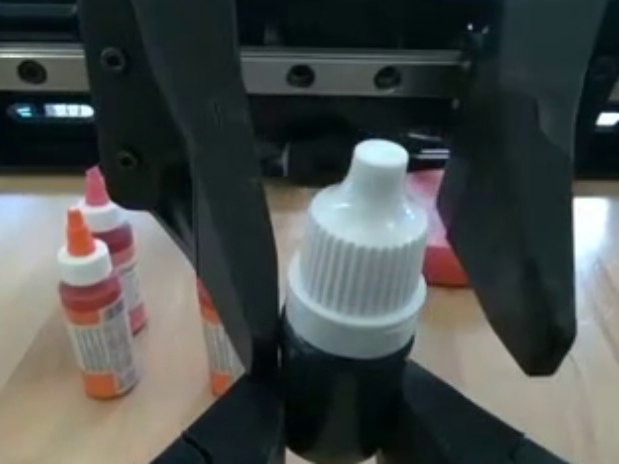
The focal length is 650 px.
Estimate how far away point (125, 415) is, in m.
0.377
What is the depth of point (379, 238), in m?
0.076
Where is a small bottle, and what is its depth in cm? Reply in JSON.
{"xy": [92, 296], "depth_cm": 34.9}
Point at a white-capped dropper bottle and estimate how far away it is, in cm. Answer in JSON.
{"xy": [356, 284], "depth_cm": 7.9}
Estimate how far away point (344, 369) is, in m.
0.086
